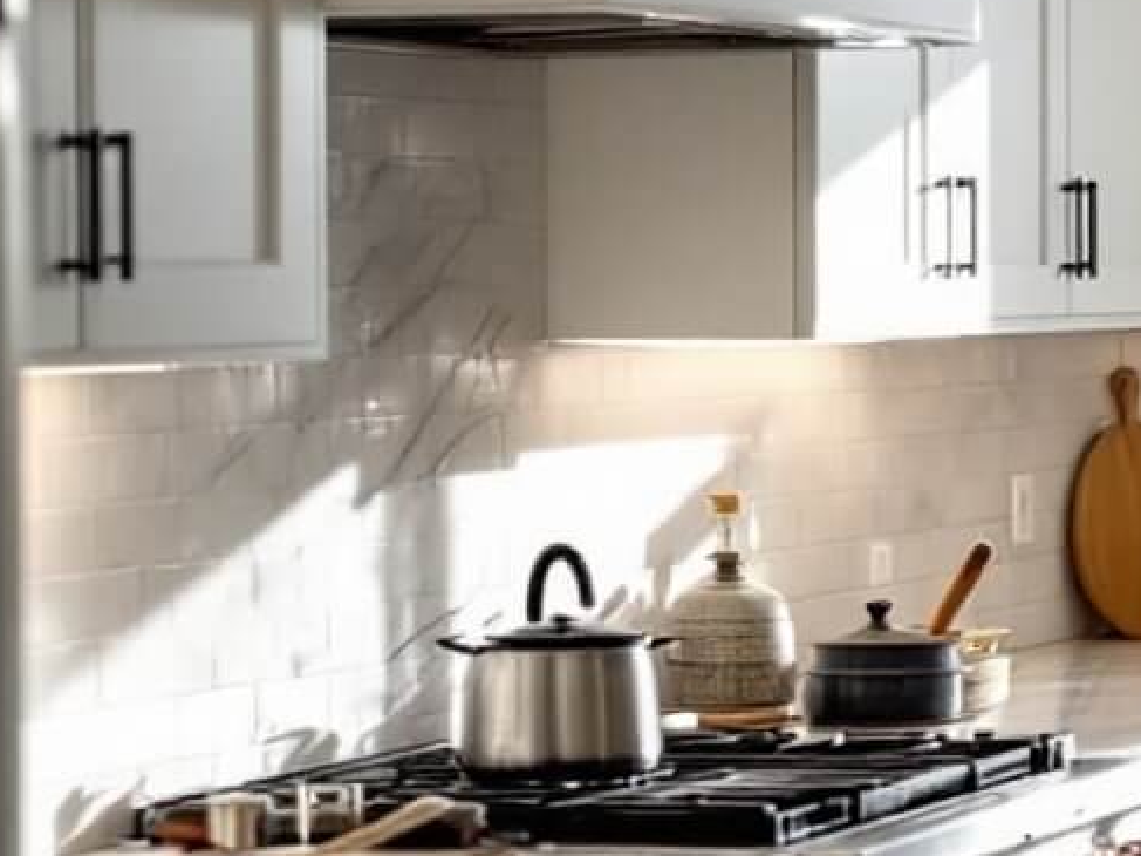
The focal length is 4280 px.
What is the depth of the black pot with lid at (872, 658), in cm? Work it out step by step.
Edges: (803, 677), (962, 676)
Physical size ≈ 18.3 cm
Size in the image = √((962 − 803)² + (677 − 676)²) = 159 px
Distance from the camera = focal length × physical size / size in the image = 4280 × 18.3 / 159 = 492.6 cm
